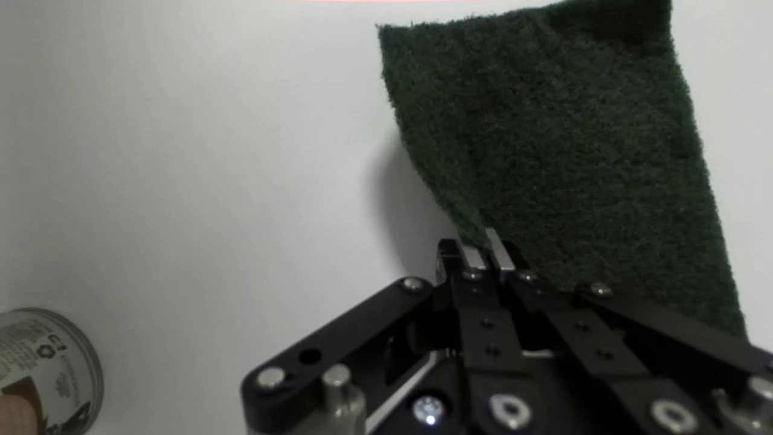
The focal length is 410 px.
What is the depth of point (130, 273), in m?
0.20
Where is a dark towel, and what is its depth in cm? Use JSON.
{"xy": [592, 139], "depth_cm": 16.4}
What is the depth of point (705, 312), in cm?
16.3
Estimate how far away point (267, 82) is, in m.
0.18
